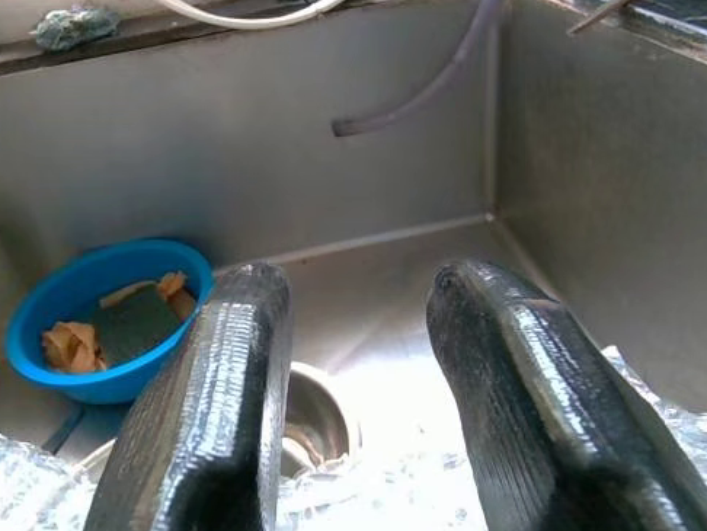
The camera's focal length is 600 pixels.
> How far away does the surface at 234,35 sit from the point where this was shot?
42.8 centimeters.
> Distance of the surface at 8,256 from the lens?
47.2 centimeters.
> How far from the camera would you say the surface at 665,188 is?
31.3 centimeters.
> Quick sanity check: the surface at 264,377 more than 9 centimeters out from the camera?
No.
